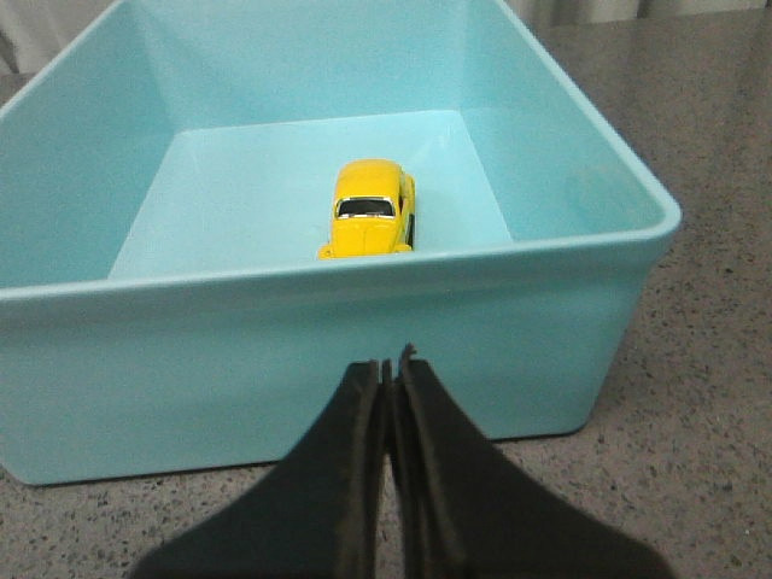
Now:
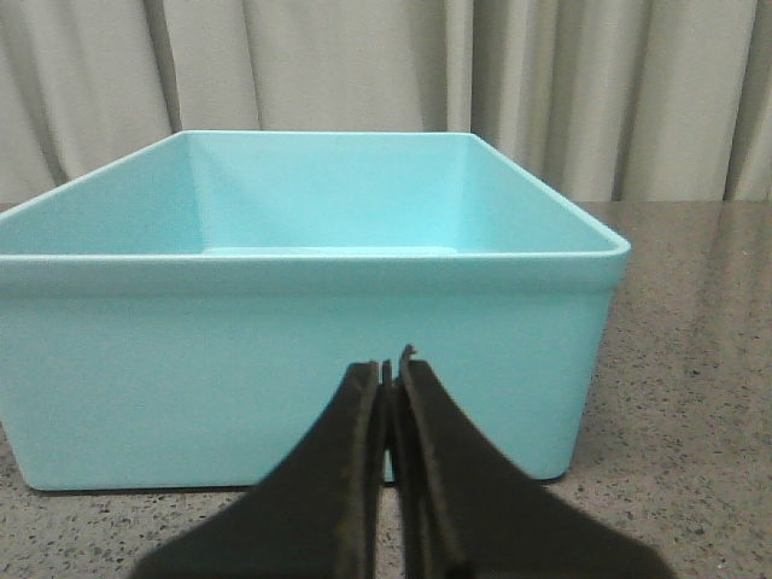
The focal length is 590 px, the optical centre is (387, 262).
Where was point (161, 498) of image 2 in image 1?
[159, 483]
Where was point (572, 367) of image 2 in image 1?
[598, 340]
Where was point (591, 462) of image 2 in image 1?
[612, 403]
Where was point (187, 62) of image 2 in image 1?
out of view
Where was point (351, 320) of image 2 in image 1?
[337, 321]
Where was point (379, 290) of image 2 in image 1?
[367, 290]
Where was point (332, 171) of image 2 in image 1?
[307, 29]
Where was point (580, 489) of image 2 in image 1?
[601, 440]
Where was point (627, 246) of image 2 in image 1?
[677, 211]
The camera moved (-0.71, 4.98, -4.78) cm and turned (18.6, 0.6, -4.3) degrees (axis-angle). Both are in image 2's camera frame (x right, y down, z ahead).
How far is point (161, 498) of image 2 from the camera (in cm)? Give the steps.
In image 1: (159, 483)
Lens distortion: small
With the camera's turn undone = (159, 483) rotated by (-18.6, -0.6, 4.3) degrees = (78, 720)
Disparity in y = 720 - 498 = 222 px
Pixels from centre = 720 - 262 = 458 px
Depth = (focal length * move down - pixels from centre * move ahead) / disparity = (590 * 4.98 - 458 * (-4.78)) / 222 = (2938.2 - (-2189.24)) / 222 = 5127.44 / 222 = 23.1 cm
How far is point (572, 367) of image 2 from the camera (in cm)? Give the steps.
In image 1: (598, 340)
Lens distortion: small
With the camera's turn undone = (598, 340) rotated by (-18.6, -0.6, 4.3) degrees = (599, 569)
Disparity in y = 569 - 367 = 202 px
Pixels from centre = 569 - 262 = 307 px
Depth = (focal length * move down - pixels from centre * move ahead) / disparity = (590 * 4.98 - 307 * (-4.78)) / 202 = (2938.2 - (-1467.46)) / 202 = 4405.66 / 202 = 21.8 cm
